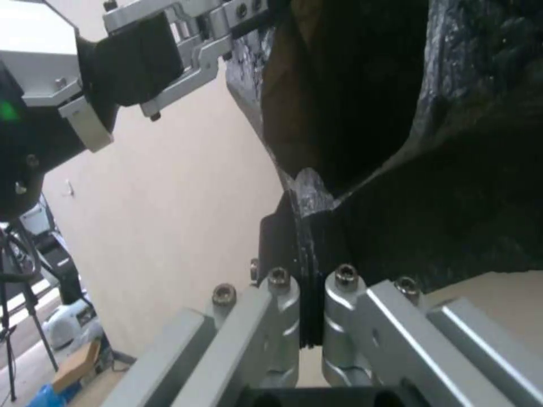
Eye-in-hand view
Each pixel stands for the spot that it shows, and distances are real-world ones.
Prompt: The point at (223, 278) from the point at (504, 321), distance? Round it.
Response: 54 cm

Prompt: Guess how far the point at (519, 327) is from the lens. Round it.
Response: 35 cm

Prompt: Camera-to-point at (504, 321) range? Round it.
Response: 36 cm

